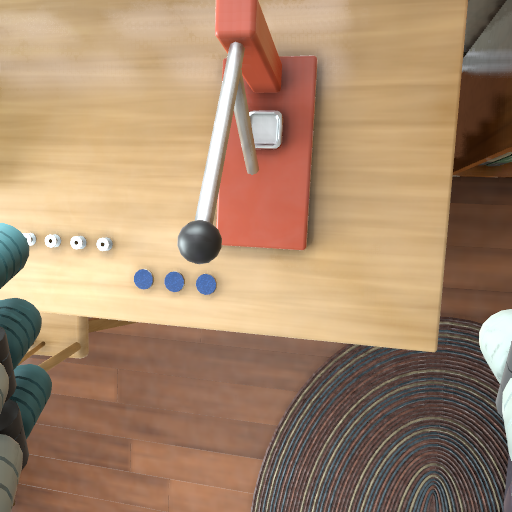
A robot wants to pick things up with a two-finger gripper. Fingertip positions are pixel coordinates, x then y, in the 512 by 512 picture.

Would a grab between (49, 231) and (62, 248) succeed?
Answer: Yes

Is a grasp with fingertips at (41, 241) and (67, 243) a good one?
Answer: Yes

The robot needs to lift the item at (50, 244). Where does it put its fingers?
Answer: [[53, 227], [55, 253]]

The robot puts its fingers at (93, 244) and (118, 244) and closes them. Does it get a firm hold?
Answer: Yes

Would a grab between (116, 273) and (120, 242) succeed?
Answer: No

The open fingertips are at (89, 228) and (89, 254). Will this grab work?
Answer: No

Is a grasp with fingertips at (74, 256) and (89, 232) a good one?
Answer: Yes

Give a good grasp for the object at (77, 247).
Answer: [[78, 229], [81, 255]]

